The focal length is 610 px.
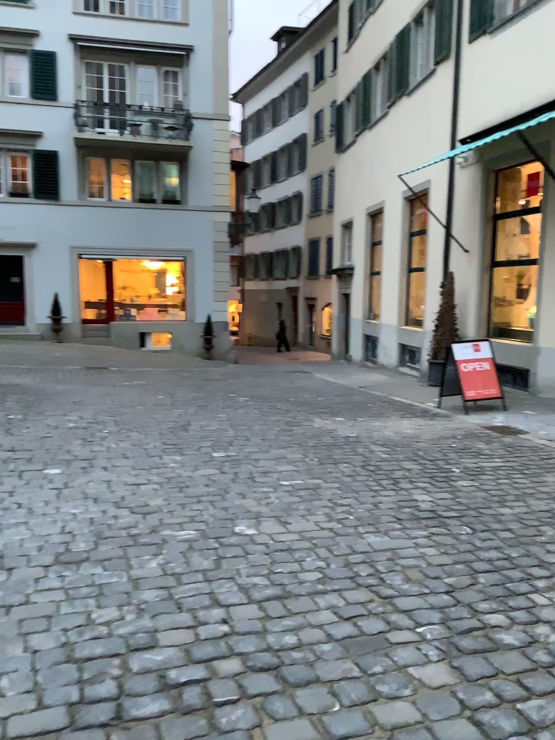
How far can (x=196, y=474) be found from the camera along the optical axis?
4570 millimetres

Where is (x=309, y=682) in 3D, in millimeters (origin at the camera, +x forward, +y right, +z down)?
(2098, 113, 1093)

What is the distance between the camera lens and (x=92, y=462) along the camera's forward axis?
471 centimetres

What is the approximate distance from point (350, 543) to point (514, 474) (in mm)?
2106

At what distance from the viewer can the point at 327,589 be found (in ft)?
9.16

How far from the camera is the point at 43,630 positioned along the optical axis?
91.8 inches

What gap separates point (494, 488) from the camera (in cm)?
448

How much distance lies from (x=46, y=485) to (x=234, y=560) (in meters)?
1.68

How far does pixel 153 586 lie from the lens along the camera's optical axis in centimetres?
274

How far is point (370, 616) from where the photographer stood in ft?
8.41

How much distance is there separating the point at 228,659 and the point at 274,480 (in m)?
2.34

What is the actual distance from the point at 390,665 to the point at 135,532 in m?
1.67

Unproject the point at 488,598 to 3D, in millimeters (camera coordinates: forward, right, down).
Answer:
(2766, 955, 1064)

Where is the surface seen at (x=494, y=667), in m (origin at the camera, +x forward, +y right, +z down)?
(2.24, 0.79, 1.11)

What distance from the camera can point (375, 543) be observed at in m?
3.37

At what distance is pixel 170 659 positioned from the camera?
2.18 metres
